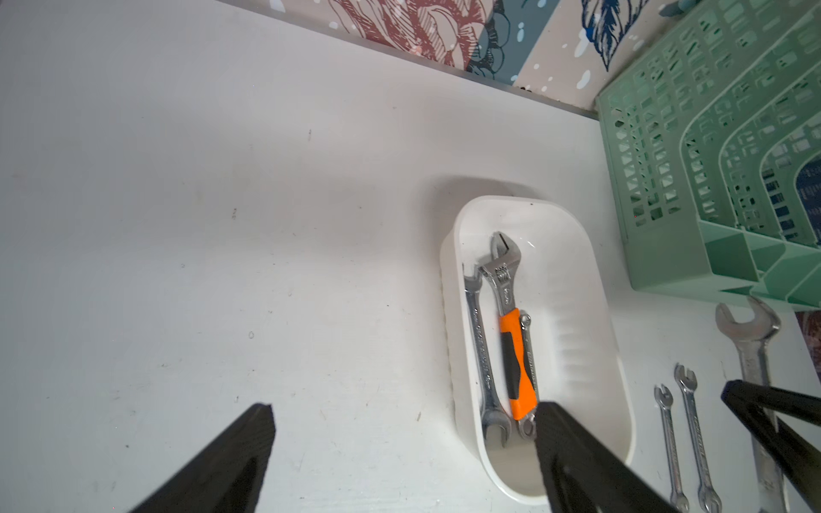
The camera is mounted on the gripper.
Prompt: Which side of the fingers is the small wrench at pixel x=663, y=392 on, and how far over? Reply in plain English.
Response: 328 mm right to line up with the small wrench at pixel x=663, y=392.

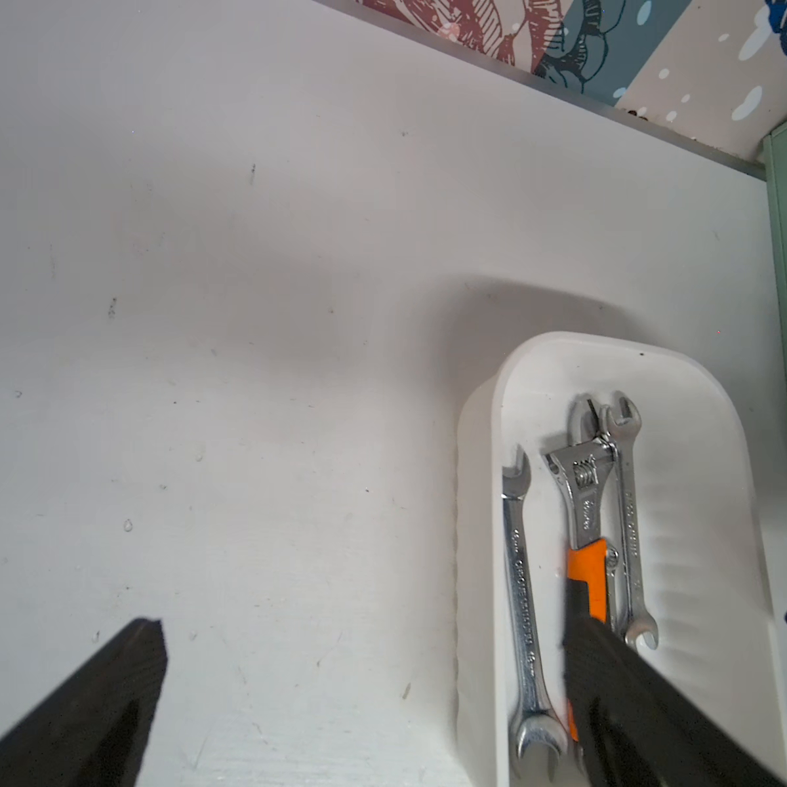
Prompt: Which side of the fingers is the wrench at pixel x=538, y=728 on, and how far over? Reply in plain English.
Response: 97 mm right to line up with the wrench at pixel x=538, y=728.

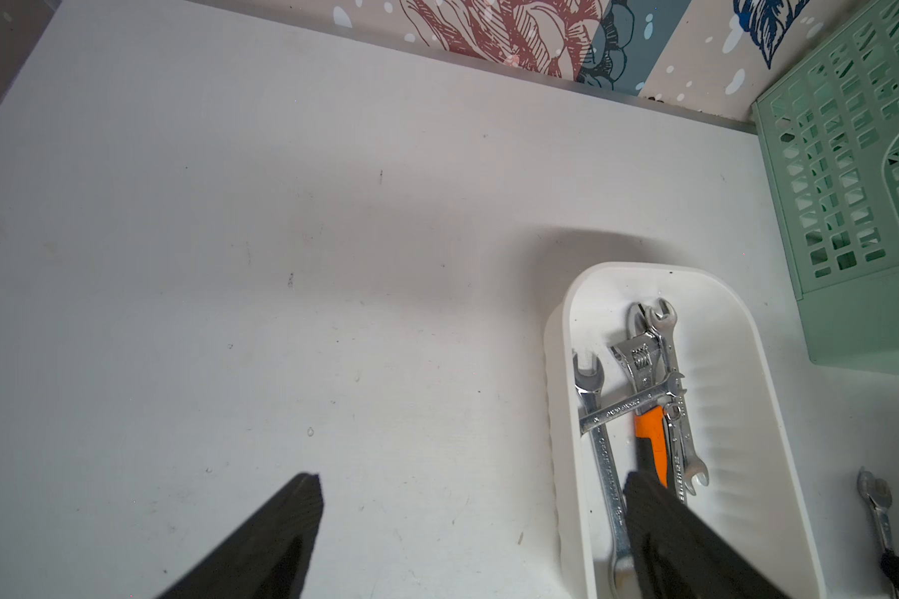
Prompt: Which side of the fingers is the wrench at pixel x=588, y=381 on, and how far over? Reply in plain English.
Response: 99 mm right to line up with the wrench at pixel x=588, y=381.

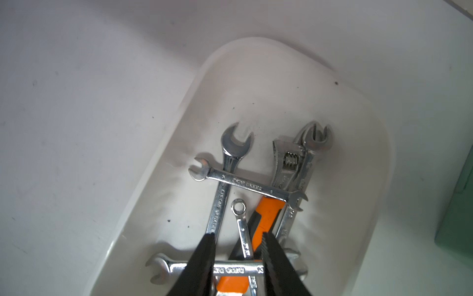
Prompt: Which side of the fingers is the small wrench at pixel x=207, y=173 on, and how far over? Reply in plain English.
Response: 29 mm left to line up with the small wrench at pixel x=207, y=173.

